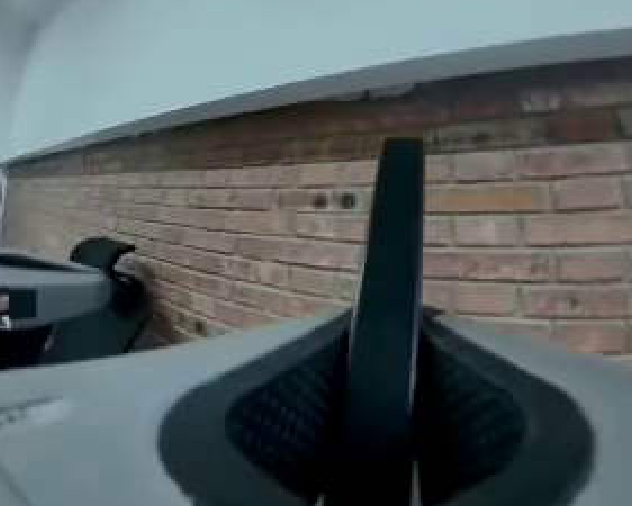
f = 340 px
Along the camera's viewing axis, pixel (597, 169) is 43.1 centimeters out.
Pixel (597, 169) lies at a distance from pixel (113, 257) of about 120.5 centimeters.
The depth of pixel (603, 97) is 40.4 centimeters.
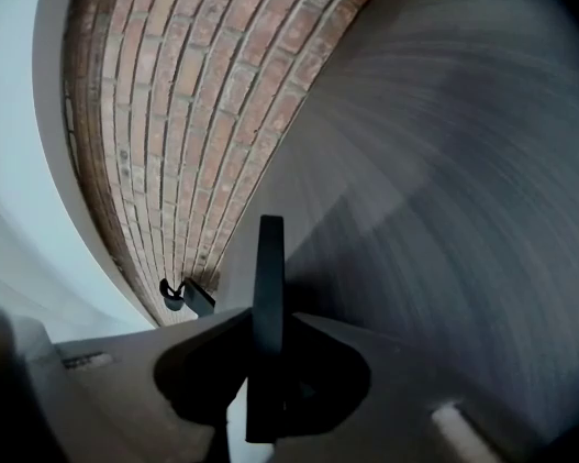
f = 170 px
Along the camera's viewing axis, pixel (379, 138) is 12.0 centimeters out.
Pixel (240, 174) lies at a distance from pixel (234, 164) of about 3.5 centimeters.
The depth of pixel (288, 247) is 21.0 centimeters.
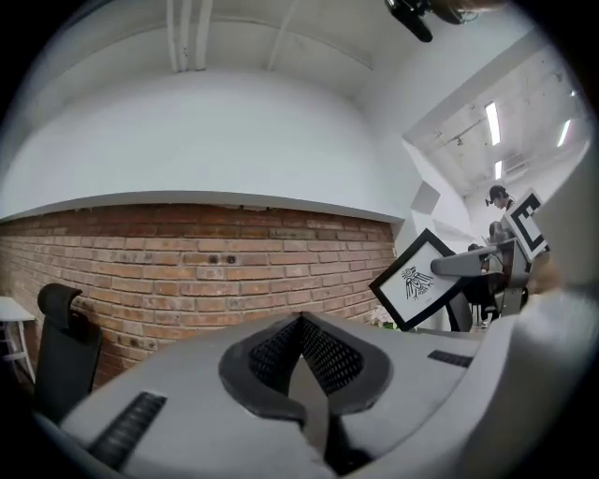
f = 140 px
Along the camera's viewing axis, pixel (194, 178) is 43.3 centimeters out.
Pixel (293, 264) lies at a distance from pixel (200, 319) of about 45.1 centimeters.
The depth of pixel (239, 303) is 50.8 centimeters.
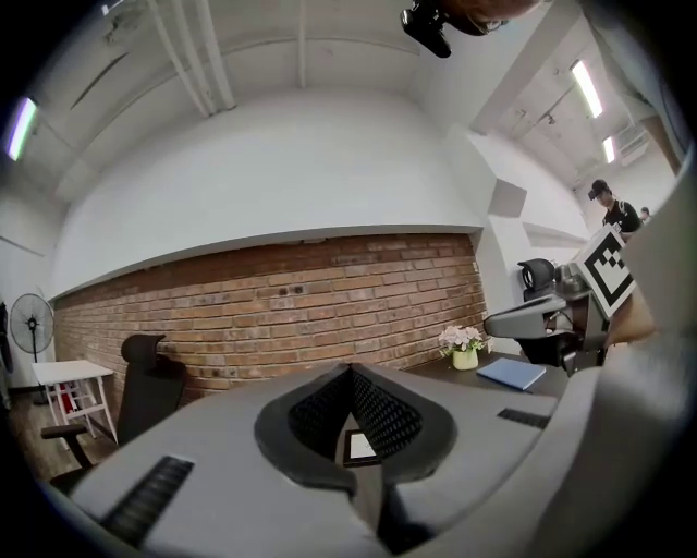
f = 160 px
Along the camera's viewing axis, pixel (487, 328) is 17.5 centimeters out.
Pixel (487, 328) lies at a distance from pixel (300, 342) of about 68.3 centimeters.
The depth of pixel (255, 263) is 73.7 centimeters.
